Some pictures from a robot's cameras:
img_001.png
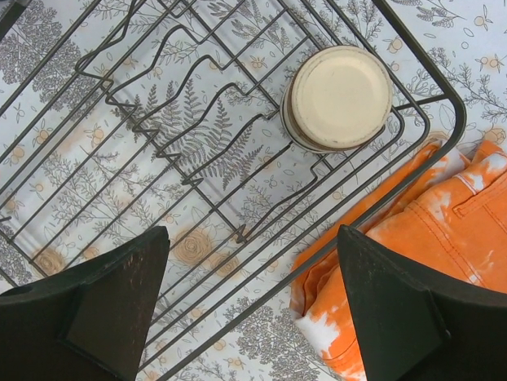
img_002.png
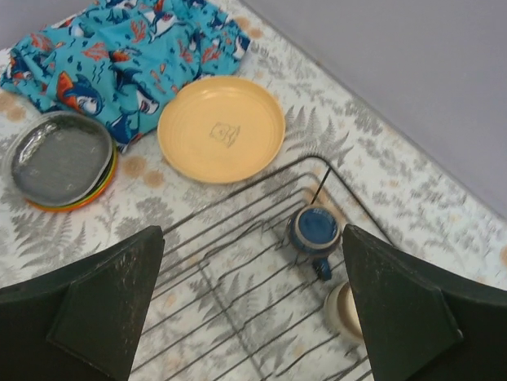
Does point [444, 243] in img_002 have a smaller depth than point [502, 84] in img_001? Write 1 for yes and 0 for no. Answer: 0
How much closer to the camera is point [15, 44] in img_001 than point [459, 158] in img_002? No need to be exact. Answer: 16 cm.
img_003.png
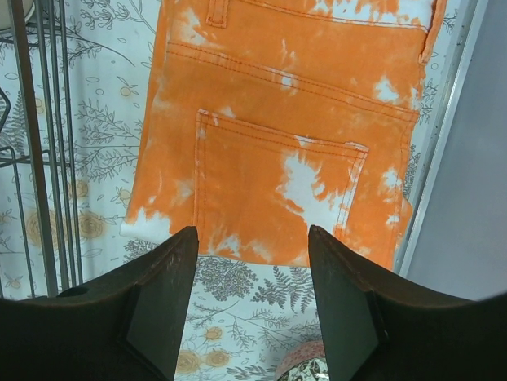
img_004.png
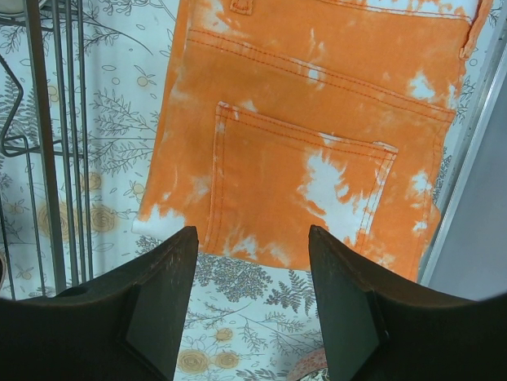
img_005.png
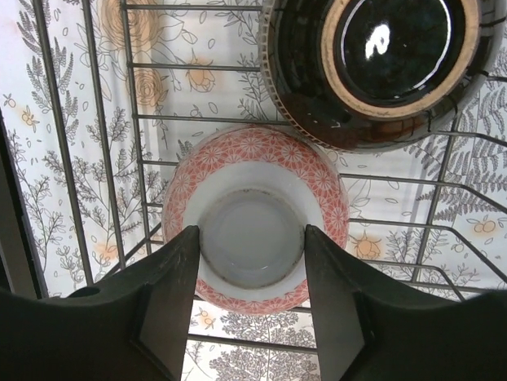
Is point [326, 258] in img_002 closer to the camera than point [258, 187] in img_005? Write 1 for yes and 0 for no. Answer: 0
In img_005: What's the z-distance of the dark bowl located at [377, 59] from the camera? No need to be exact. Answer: 12 cm.
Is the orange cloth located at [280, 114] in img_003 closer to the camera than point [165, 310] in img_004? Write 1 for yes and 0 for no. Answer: 0
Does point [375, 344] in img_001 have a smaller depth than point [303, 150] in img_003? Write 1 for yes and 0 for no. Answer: 1
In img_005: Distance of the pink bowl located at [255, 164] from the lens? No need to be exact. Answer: 14 cm.
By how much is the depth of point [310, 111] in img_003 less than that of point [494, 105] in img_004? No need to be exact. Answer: 4 cm.
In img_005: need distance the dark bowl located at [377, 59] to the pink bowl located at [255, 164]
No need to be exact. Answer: 6 cm.
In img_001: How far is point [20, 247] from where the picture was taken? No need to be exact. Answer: 36 cm.
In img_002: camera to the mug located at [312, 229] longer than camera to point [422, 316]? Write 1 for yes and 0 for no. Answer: 1
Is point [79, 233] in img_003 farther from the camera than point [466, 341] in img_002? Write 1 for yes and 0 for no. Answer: 1
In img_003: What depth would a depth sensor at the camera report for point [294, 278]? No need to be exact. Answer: 36 cm.
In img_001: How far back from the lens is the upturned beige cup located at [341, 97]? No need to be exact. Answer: 20 cm.
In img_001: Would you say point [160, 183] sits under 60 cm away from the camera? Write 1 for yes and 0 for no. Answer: 1
